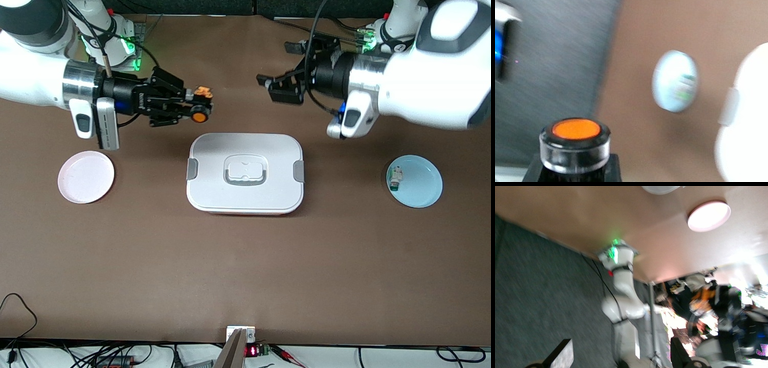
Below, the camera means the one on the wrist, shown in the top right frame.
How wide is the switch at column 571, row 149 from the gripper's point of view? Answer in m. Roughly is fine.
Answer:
0.03
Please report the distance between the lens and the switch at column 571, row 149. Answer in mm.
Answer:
126
